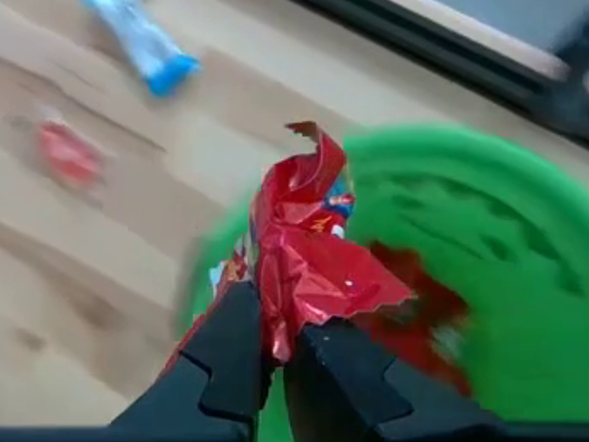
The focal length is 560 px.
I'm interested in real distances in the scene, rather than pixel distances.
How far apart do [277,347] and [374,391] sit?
1.18 inches

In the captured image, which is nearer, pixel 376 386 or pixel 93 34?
pixel 376 386

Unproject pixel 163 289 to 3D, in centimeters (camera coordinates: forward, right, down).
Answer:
(33.8, -8.2, 4.2)

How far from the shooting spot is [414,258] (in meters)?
0.31

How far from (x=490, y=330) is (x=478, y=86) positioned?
0.482ft

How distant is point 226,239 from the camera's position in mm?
200

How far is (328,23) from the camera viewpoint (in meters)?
0.36

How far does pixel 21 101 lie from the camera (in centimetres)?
36.1

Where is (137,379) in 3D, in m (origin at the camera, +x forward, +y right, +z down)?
(0.329, -0.096, 0.096)

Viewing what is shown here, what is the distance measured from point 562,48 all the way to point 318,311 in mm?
318

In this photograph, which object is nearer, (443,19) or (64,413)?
(64,413)

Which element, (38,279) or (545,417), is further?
(38,279)

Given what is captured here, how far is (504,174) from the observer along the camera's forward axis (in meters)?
0.22

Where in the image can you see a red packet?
(311, 260)

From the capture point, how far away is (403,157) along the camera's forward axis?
0.22 meters

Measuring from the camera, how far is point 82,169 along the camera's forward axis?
13.81 inches

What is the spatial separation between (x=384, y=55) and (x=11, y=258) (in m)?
0.27

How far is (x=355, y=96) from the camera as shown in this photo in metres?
0.35
